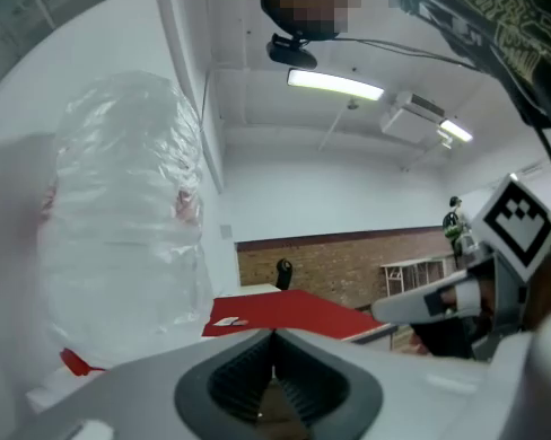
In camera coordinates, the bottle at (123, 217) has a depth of 0.13 m.
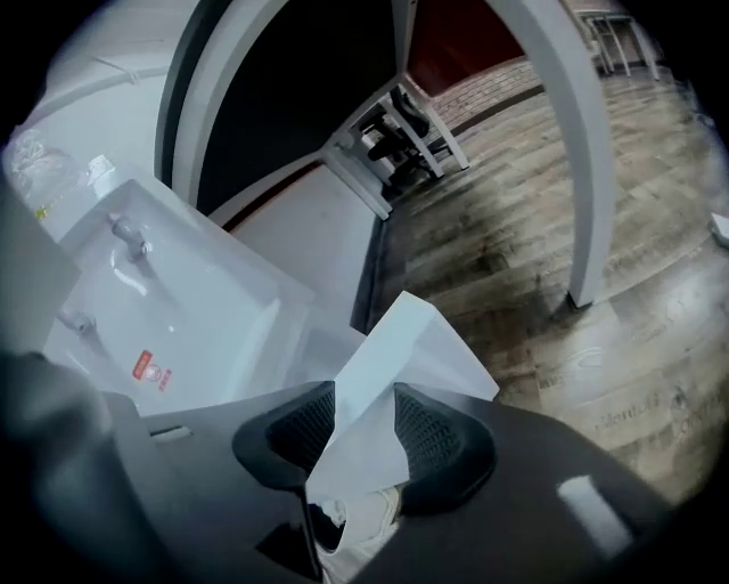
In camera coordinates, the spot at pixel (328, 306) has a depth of 0.64 m.
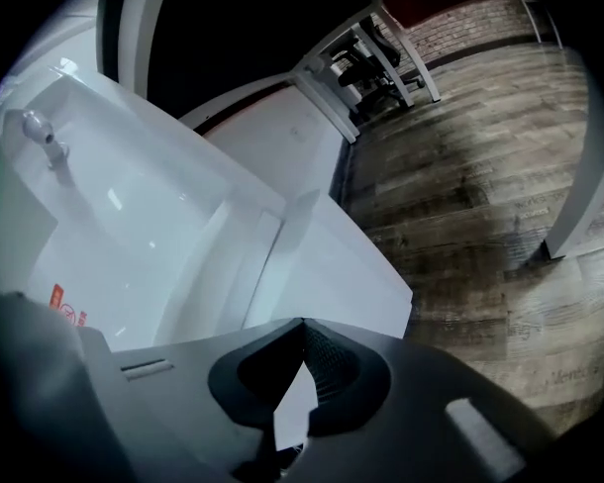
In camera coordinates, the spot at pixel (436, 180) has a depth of 0.38 m.
